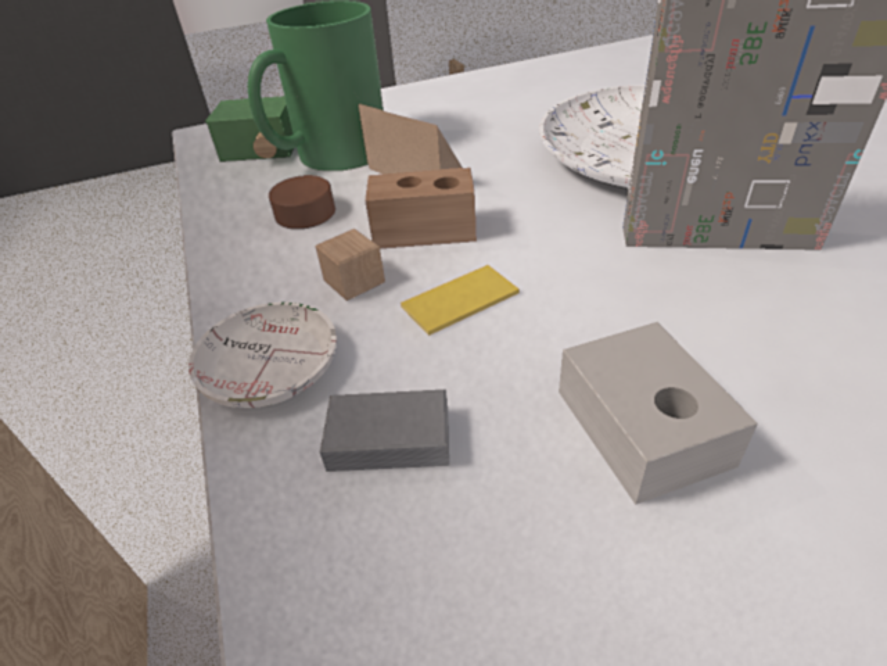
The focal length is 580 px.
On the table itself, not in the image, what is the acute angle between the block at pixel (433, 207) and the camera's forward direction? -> Around 89 deg.
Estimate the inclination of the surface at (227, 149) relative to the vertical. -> Around 0 deg.
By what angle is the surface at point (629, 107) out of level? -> Around 25 deg.
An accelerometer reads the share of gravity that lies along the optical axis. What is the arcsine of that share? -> Around 41 deg.
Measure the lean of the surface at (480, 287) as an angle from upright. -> Around 90 deg.
